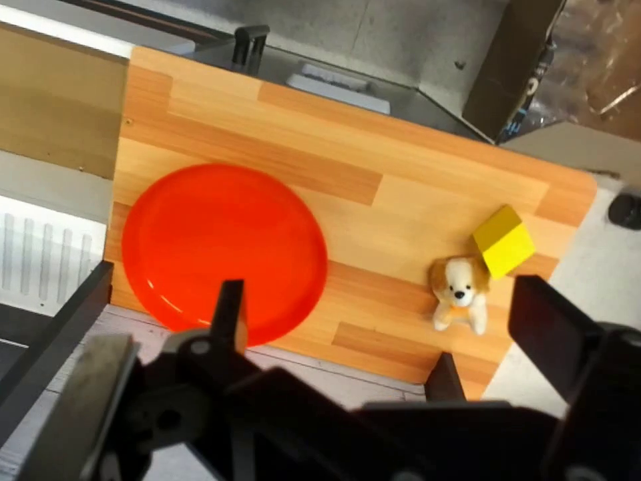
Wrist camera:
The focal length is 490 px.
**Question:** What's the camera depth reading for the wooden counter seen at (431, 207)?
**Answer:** approx. 428 mm

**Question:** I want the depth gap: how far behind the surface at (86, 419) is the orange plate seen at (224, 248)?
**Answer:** approx. 363 mm

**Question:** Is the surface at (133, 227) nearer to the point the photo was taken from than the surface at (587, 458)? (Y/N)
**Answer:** N

